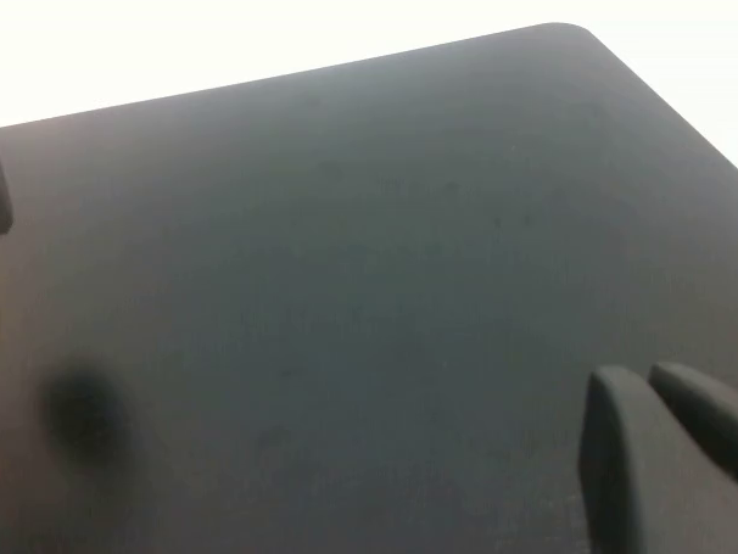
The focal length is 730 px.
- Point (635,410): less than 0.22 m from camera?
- Yes
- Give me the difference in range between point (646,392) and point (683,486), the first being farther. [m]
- Behind point (683,486), at a greater camera distance, sits point (646,392), by 0.025 m.
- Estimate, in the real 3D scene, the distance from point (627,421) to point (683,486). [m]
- The estimated distance from point (683,486) to point (627,421) is 0.018 m.
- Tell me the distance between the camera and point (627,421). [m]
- Looking through the camera, point (627,421) is about 0.094 m away.
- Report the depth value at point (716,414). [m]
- The depth at point (716,414) is 0.095 m.
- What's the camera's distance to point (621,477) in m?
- Point (621,477) sits 0.085 m from the camera.
